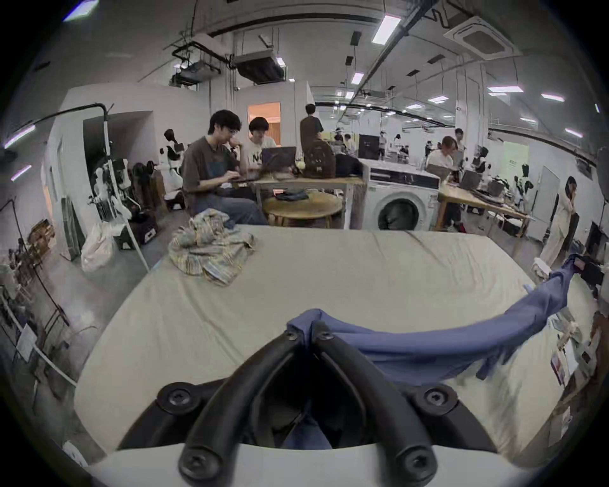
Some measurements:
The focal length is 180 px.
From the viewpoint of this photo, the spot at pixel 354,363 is 0.07 metres away.
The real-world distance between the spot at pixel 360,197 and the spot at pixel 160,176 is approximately 4.36 metres.
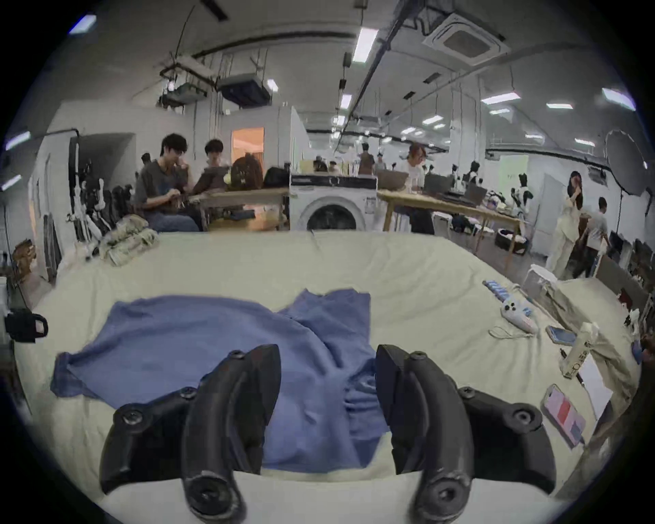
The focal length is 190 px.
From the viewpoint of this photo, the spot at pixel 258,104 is 4.30 metres away.
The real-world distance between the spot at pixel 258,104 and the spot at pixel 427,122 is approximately 5.93 metres.
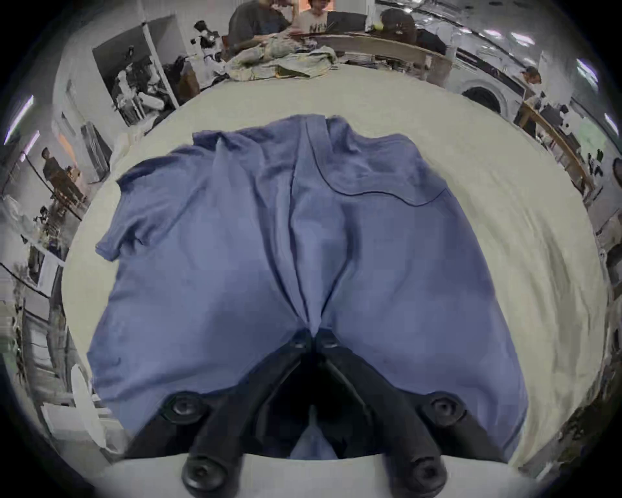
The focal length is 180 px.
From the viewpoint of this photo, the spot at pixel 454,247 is 0.12 metres away.
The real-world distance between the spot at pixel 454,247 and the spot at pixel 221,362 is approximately 0.19 metres.
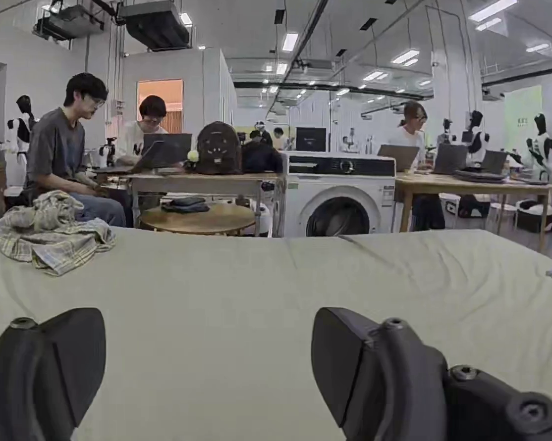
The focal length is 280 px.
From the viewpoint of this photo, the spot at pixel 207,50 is 5.32 metres away.
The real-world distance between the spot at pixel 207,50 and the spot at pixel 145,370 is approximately 6.48 metres.
